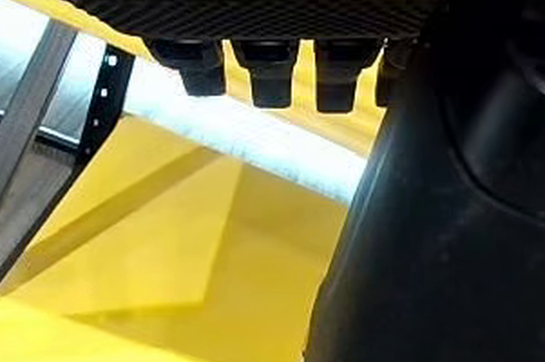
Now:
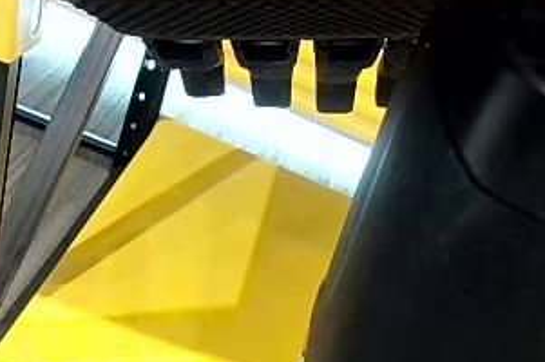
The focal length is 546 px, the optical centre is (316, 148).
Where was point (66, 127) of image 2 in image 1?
[20, 123]
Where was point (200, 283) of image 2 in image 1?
[164, 279]
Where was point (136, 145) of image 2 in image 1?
[98, 142]
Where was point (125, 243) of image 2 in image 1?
[87, 240]
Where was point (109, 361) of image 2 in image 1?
[69, 360]
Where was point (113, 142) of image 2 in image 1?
[75, 138]
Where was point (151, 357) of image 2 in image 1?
[113, 355]
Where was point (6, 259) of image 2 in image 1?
out of view
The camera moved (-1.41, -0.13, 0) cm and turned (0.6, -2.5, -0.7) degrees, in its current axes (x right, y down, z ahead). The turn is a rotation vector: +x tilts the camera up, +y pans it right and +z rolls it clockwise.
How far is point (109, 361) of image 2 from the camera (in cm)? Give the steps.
Same point in image 1: (69, 360)
Lens distortion: small
Corrected for the turn = (69, 360) rotated by (-0.6, 2.5, 0.7) degrees = (94, 360)
Parallax in x = 94 - 109 = -15 px
Pixels from centre = 94 - 316 = -222 px
Depth = (focal length · move right - pixels from centre · move ahead) / parallax = (546 · (-1.41) - (-222) · 0) / (-15) = (-769.86 - 0) / (-15) = -769.86 / (-15) = 51.3 cm
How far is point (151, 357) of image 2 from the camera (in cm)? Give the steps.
Same point in image 1: (113, 355)
Lens distortion: small
Corrected for the turn = (113, 355) rotated by (-0.6, 2.5, 0.7) degrees = (136, 356)
Parallax in x = 136 - 151 = -15 px
Pixels from centre = 136 - 316 = -180 px
Depth = (focal length · move right - pixels from centre · move ahead) / parallax = (546 · (-1.41) - (-180) · 0) / (-15) = (-769.86 - 0) / (-15) = -769.86 / (-15) = 51.3 cm
